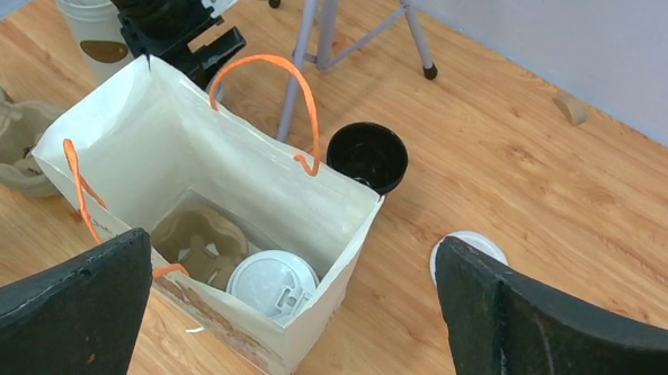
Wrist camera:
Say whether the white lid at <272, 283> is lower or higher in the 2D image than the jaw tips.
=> lower
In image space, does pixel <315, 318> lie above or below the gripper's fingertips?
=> below
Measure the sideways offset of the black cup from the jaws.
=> right 7.1cm
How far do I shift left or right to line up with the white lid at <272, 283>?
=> left 3.2cm
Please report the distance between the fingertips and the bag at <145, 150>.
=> 30.7cm
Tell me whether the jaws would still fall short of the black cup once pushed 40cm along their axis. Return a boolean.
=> false
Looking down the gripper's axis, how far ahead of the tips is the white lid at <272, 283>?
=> 13.4cm
